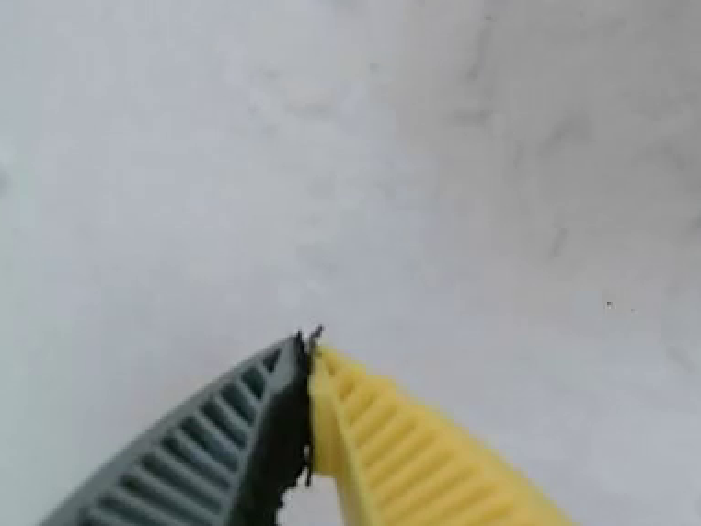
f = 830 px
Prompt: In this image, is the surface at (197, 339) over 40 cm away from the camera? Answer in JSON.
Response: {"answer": false}

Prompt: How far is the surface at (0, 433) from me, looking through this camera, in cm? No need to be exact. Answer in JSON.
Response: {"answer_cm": 29}

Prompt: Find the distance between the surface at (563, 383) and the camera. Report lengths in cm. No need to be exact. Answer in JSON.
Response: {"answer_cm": 22}

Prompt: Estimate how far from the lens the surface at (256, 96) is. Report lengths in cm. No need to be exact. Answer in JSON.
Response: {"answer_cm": 23}

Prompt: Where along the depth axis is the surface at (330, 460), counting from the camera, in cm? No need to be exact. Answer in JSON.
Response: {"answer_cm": 12}

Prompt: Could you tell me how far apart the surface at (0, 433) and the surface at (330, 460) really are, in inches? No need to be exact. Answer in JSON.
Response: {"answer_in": 8}

